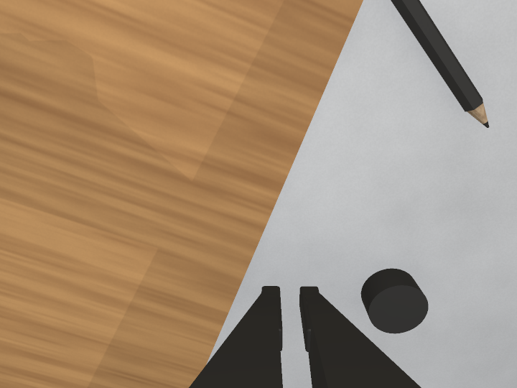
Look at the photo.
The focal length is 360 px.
1. What's the lateral misalignment of the cap seen at (393, 301) relative to the jaws, in millimetres?
right: 45 millimeters
2. What side-to-side motion aligns the claw with the pencil seen at (442, 57), in millimetres?
right: 50 millimeters
3. Which of these is nearer to the robot's fingertips: the point at (71, 15) or the point at (171, 153)?
the point at (171, 153)
